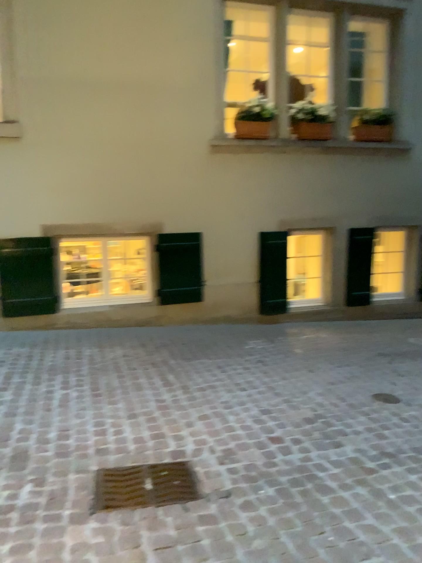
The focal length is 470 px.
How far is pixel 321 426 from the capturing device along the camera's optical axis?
2.91 metres

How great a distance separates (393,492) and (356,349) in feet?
8.08

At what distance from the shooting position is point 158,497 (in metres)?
2.16

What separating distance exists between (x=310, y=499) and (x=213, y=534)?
52 cm

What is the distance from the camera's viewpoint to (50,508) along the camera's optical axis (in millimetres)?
2041

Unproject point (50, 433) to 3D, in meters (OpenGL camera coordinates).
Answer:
(-0.94, -0.93, -2.73)

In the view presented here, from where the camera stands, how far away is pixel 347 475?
2350mm

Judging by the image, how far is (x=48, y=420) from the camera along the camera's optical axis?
289 centimetres

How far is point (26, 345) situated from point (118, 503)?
8.72 feet

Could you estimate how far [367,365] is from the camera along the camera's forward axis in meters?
4.13

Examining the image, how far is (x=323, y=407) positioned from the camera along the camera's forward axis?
321 centimetres

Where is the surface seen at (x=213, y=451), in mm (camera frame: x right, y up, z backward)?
(17, -982, -2604)

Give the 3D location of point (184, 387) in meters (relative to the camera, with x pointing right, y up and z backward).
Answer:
(-0.19, -0.84, -3.51)

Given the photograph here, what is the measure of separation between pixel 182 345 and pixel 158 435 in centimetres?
182

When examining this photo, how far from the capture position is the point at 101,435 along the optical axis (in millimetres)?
2734

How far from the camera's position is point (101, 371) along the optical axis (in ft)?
12.3
